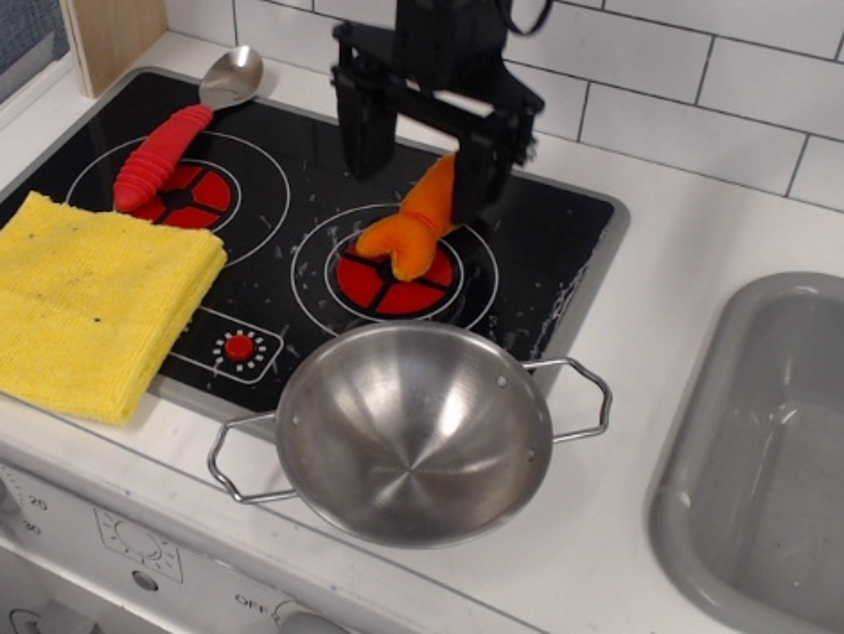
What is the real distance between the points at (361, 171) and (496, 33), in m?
0.089
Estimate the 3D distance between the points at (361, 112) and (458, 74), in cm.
5.2
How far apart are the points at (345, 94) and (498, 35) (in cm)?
6.9
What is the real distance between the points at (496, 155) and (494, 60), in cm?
4.1
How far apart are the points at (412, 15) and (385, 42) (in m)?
0.032
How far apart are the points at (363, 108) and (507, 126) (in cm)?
6.9
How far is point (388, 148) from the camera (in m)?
0.509
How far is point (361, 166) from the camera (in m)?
0.496
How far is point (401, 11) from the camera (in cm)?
43.1
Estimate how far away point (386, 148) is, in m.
0.508
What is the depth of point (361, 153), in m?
0.491
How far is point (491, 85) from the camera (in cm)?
43.6
